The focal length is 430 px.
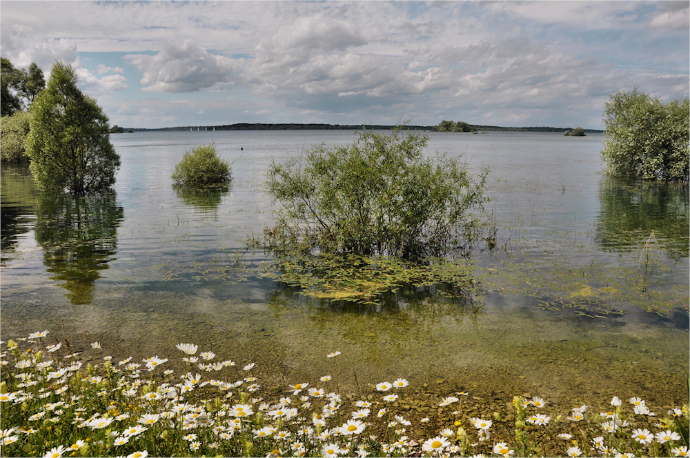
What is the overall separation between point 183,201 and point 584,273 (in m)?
23.2

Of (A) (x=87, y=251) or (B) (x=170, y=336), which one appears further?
(A) (x=87, y=251)

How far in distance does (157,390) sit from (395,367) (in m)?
3.98

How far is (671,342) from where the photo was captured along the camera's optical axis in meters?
8.29

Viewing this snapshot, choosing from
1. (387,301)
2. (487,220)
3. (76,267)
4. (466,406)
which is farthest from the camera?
(487,220)

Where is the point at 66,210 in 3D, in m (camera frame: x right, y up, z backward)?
(-15.55, 1.06, -23.88)

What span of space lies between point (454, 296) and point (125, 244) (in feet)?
41.4

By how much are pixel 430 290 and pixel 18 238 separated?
16322 millimetres

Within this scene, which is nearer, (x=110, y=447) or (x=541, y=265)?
(x=110, y=447)

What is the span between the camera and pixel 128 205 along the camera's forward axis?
86.0ft

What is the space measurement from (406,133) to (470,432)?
38.3 ft

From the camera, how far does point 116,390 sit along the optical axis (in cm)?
507

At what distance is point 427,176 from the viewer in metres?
14.7

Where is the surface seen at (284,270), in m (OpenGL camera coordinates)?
(-1.88, -1.28, -13.33)

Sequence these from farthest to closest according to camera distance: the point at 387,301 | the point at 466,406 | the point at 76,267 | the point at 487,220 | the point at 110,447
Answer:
the point at 487,220 → the point at 76,267 → the point at 387,301 → the point at 466,406 → the point at 110,447

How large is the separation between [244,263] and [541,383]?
32.1 feet

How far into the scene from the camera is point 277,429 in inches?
158

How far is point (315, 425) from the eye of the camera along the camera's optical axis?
4.89m

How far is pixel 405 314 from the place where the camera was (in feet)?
32.5

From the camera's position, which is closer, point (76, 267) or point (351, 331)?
point (351, 331)

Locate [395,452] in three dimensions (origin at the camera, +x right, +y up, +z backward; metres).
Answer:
(0.47, -2.10, -4.00)

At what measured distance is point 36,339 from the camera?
27.3 feet

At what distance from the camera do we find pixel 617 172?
3716cm
